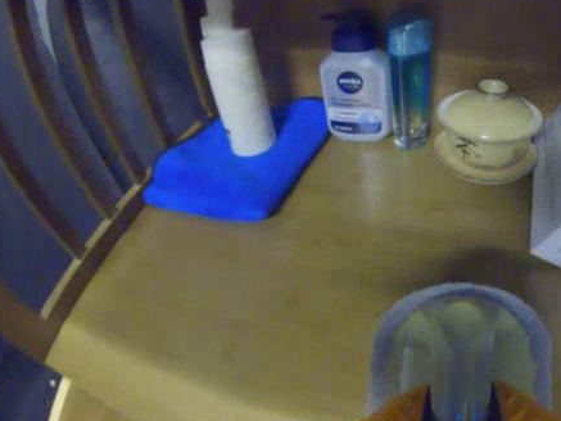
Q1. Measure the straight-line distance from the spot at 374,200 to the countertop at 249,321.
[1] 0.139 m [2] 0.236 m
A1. 1

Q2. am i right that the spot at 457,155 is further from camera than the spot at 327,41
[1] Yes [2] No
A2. 2

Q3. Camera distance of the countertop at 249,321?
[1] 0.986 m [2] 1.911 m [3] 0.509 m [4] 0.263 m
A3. 4

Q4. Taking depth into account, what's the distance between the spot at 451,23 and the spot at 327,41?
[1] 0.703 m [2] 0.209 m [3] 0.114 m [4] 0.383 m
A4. 3

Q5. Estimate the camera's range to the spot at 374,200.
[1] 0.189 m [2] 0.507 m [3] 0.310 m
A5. 3

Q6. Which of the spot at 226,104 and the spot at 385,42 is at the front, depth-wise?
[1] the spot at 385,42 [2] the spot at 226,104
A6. 1

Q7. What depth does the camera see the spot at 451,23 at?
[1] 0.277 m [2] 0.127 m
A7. 1

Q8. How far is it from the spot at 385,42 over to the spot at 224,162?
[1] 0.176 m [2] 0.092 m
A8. 1

